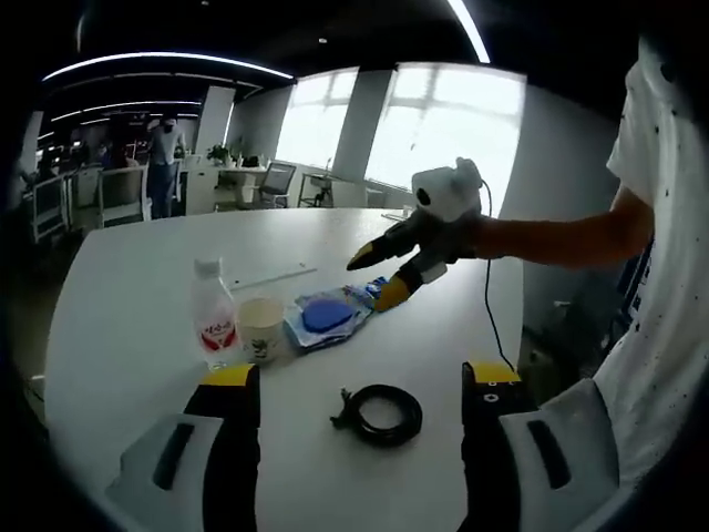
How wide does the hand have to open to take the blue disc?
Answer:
Approximately 9.4 cm
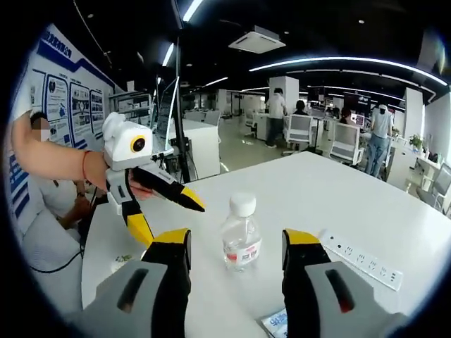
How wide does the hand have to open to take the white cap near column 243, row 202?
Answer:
Approximately 3.0 cm
